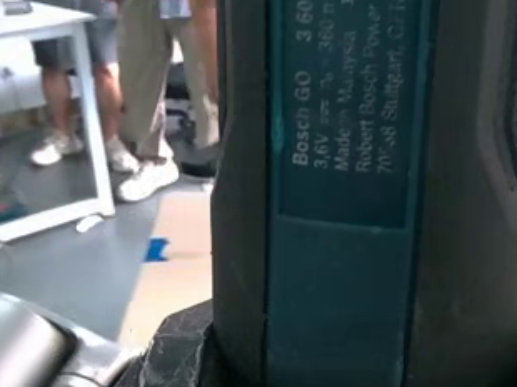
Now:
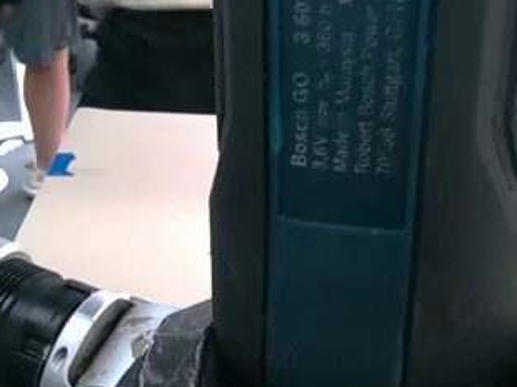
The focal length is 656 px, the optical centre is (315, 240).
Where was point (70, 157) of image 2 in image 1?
[164, 242]
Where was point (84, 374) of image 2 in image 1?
out of view
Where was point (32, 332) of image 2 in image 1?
out of view
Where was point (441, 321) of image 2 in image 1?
on the gripper
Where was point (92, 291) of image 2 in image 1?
out of view
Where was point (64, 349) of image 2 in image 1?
out of view
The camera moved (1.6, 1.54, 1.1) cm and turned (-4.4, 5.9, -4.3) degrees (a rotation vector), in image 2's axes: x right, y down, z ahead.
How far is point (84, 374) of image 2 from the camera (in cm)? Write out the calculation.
Same point in image 1: out of view, so can't triangulate
Depth by eye: about 23.7 cm
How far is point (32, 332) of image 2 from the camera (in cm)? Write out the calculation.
Same point in image 1: out of view, so can't triangulate
Depth by eye: about 23.9 cm
